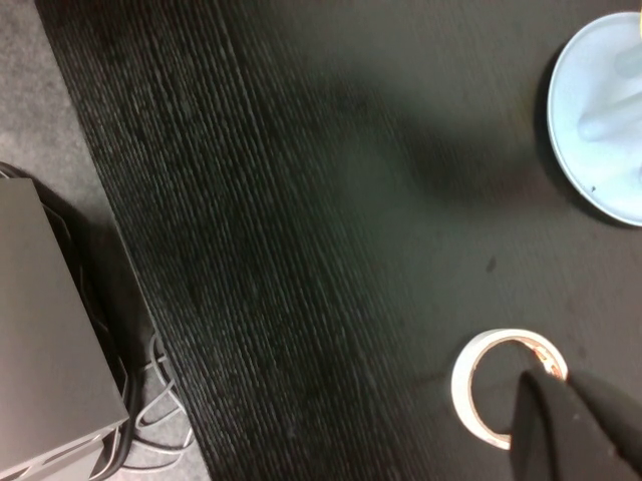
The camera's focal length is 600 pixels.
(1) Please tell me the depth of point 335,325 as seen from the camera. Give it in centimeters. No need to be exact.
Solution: About 46 centimeters
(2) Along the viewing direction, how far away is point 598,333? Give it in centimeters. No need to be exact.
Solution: About 51 centimeters
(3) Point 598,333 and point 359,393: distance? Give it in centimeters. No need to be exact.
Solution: About 21 centimeters
